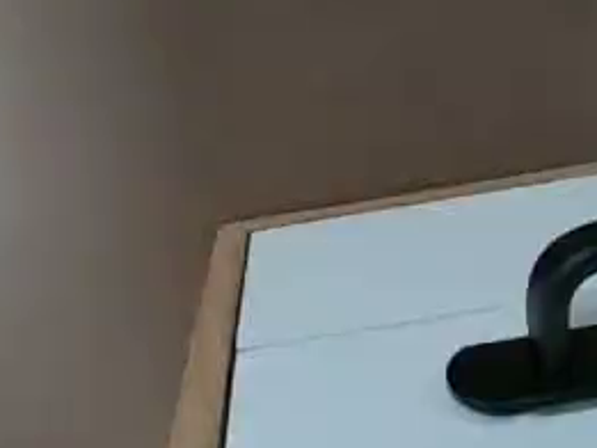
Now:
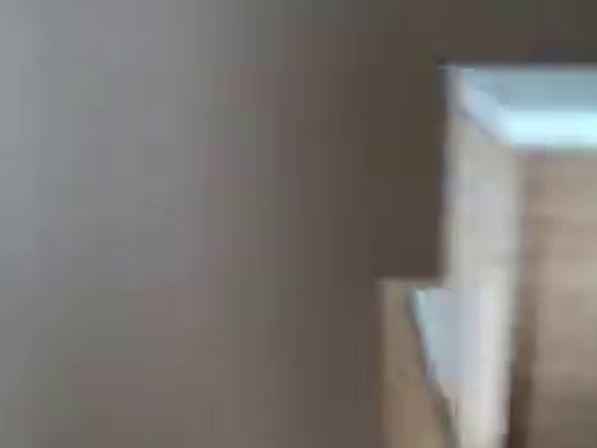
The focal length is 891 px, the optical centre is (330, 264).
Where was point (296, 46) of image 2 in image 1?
out of view
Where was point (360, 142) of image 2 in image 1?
[112, 48]
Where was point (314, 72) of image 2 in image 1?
out of view
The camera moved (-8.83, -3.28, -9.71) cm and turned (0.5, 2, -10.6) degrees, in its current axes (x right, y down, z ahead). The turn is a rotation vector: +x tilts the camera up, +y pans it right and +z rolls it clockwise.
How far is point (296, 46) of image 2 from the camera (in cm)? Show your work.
Same point in image 1: out of view, so can't triangulate
Depth by eye ≈ 40.0 cm
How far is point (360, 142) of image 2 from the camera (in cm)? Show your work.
Same point in image 1: (112, 48)
Lens distortion: small
Corrected for the turn = (112, 48) rotated by (-0.5, -2, 10.6) degrees = (123, 15)
Parallax in x = 123 - 360 = -237 px
Pixels from centre = 123 - 330 = -207 px
Depth = (focal length * move right - pixels from centre * move ahead) / parallax = (891 * (-8.83) - (-207) * (-9.71)) / (-237) = (-7867.53 - 2009.97) / (-237) = -9877.5 / (-237) = 41.7 cm
